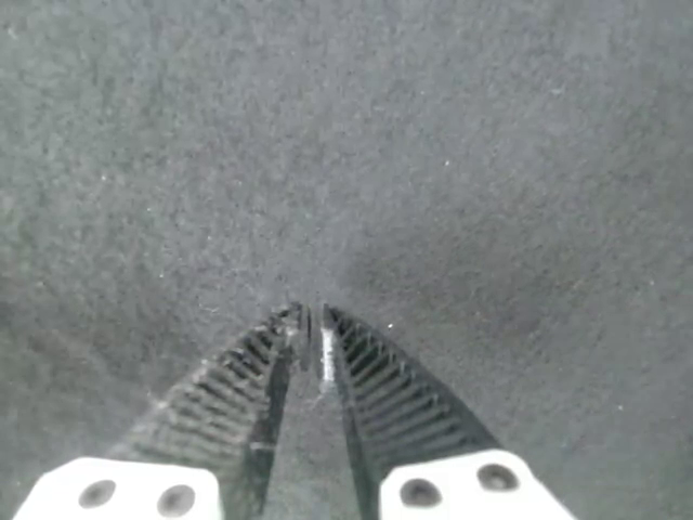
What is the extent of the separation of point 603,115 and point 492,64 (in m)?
0.031

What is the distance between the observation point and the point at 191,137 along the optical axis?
0.403ft

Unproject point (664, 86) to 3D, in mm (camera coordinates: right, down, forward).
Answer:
(78, -40, 118)

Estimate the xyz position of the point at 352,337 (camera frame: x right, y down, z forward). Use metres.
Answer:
(0.003, 0.020, 0.117)

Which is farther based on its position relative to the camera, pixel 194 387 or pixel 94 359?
pixel 94 359

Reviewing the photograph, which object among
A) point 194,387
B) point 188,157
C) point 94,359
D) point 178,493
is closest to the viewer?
point 178,493

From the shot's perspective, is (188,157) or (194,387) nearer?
(194,387)

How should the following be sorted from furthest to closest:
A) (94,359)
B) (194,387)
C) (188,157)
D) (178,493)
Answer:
(94,359)
(188,157)
(194,387)
(178,493)

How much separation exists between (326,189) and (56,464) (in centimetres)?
13.1

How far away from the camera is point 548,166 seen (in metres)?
0.126

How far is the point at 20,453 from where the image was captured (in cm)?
16.3

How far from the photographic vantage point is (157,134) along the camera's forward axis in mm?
122

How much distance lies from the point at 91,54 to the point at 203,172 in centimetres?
3.6

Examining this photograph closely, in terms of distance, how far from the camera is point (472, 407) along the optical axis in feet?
0.507

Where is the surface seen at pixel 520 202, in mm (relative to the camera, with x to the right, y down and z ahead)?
(47, -13, 129)

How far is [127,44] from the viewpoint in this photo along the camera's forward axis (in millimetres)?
114

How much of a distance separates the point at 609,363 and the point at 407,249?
2.82 inches

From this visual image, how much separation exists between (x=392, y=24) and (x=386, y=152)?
0.095 ft

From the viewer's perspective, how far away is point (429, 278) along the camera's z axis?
137 mm

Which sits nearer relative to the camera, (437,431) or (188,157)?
(437,431)

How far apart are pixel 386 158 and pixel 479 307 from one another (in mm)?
51

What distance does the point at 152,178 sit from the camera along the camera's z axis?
0.415 feet

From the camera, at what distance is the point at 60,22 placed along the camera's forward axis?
0.112 meters
